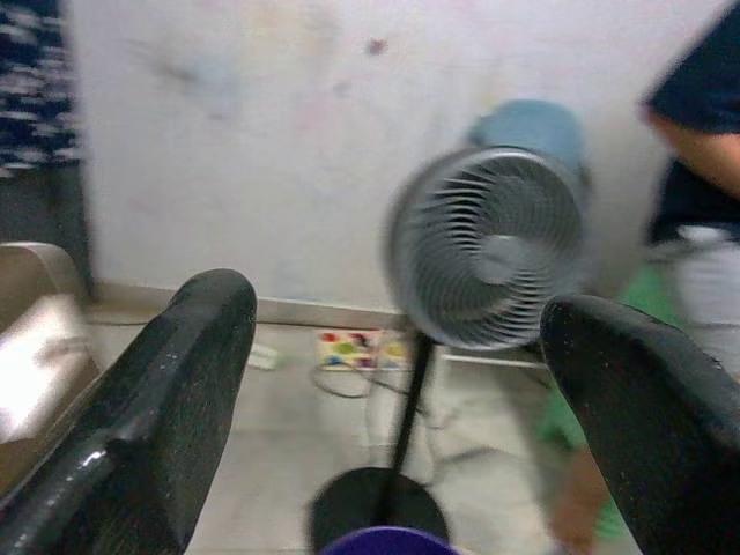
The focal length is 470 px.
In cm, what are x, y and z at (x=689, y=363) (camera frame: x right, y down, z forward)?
(4.5, 1.2, 6.7)

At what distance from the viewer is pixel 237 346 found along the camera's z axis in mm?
89

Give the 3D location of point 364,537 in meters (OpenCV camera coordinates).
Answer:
(-0.011, 0.344, 0.623)

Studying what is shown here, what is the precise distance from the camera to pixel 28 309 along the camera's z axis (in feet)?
0.949

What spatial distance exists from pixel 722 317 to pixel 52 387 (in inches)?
34.22

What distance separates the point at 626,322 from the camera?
79 mm

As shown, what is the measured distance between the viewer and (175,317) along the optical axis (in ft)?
0.239

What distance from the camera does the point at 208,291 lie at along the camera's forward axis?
0.083 meters

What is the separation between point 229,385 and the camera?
0.086 meters

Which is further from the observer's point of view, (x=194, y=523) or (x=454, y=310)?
(x=454, y=310)

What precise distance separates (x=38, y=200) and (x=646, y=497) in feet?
4.023

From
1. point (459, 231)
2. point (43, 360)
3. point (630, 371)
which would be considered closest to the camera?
point (630, 371)

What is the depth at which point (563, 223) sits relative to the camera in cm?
57.6

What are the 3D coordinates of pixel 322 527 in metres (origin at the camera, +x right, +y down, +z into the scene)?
(-0.095, 0.463, 0.870)

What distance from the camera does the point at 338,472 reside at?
1002 millimetres

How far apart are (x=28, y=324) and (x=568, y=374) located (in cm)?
31.5

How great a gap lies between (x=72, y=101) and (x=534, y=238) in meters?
0.933

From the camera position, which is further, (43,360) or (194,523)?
(43,360)

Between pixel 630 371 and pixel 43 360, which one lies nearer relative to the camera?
pixel 630 371

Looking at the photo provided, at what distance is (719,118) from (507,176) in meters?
0.495

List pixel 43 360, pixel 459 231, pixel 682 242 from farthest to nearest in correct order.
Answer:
pixel 682 242 > pixel 459 231 > pixel 43 360

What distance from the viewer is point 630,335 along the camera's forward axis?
0.244 feet

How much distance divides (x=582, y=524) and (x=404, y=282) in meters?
0.728
